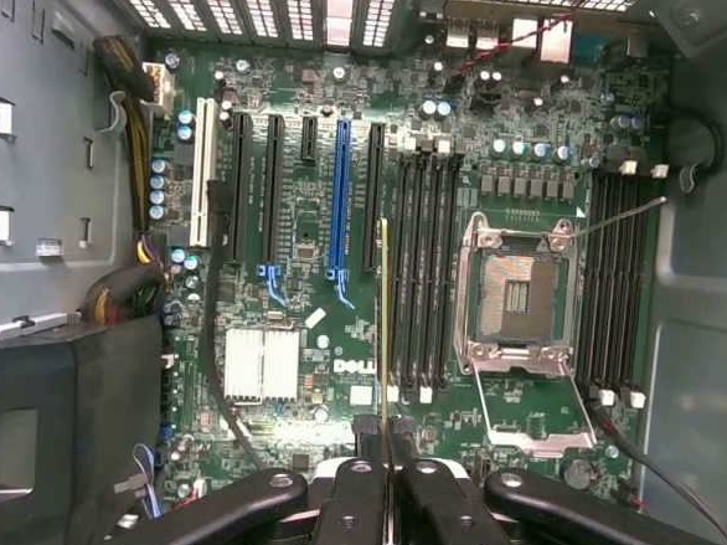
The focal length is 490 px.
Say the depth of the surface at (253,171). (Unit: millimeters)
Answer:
299 mm
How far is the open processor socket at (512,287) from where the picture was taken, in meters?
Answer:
0.311 m
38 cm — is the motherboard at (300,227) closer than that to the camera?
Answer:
yep
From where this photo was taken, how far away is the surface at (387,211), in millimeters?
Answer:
305 mm
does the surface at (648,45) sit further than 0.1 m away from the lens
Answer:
yep
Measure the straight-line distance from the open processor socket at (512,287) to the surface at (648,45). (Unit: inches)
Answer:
6.6 in
